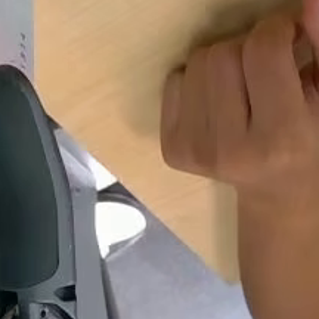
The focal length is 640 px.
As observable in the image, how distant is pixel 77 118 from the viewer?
1.226 feet

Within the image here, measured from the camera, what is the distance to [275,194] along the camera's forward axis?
38.5 centimetres

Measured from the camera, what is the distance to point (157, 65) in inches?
14.14

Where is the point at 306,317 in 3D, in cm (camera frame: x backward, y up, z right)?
(-53.1, -12.7, 11.5)

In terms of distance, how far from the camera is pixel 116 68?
13.90 inches

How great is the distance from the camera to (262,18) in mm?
356

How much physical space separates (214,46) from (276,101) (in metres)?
0.043

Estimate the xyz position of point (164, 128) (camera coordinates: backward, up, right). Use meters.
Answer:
(-0.374, 0.016, 0.001)

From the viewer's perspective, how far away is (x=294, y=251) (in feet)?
1.491

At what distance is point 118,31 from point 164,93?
0.054 m

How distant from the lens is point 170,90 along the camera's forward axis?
1.214 ft

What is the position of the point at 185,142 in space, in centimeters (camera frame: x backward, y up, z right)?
(-36.5, 0.9, 1.2)

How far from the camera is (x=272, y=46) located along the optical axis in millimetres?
335

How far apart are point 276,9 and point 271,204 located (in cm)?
11.2

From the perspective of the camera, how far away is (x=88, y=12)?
319 millimetres
